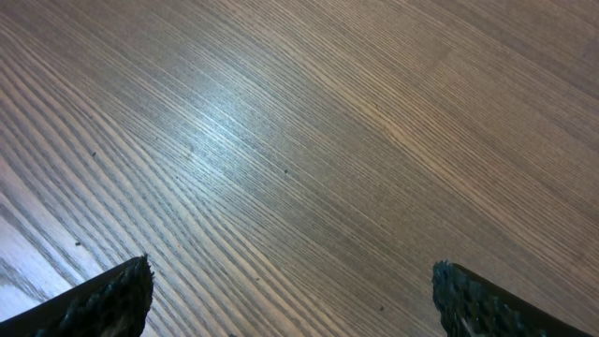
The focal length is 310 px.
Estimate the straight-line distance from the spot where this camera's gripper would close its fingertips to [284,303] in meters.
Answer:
0.112

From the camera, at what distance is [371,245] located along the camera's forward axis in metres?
0.206

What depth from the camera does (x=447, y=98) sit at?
23.8 cm

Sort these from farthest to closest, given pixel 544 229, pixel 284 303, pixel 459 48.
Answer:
1. pixel 459 48
2. pixel 544 229
3. pixel 284 303

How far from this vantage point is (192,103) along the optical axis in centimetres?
22.4

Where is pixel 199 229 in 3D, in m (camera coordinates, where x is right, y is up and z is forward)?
(-0.067, -0.040, 0.202)

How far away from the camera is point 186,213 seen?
8.04 inches

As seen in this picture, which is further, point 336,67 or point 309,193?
point 336,67

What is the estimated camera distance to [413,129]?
229 millimetres

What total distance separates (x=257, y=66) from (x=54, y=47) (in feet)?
0.512

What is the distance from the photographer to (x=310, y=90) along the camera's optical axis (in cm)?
23.2

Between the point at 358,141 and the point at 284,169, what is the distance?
0.058m

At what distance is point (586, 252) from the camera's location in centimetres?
21.3

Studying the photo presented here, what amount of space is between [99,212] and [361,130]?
19.1cm

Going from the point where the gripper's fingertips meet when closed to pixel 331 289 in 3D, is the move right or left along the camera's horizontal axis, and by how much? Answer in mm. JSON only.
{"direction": "right", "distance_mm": 22}

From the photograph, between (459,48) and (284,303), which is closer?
(284,303)

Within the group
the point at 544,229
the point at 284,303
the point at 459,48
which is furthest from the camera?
the point at 459,48

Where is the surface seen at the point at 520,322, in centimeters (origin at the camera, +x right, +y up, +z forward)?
(4.6, -3.2, 6.3)

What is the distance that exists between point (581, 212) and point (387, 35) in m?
0.199

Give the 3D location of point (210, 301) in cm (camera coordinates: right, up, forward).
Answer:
(-5.7, -8.4, 19.2)

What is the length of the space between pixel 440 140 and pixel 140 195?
8.62 inches

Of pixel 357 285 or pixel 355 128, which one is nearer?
pixel 357 285

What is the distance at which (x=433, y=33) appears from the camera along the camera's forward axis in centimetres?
25.3

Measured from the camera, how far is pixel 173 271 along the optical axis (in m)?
0.195

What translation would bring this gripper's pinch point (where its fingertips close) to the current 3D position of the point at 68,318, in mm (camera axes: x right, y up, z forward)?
(-48, 2, -32)

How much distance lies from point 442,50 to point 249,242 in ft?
0.711

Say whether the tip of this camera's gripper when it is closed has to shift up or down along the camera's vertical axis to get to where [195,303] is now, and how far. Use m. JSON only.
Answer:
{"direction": "down", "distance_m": 0.051}
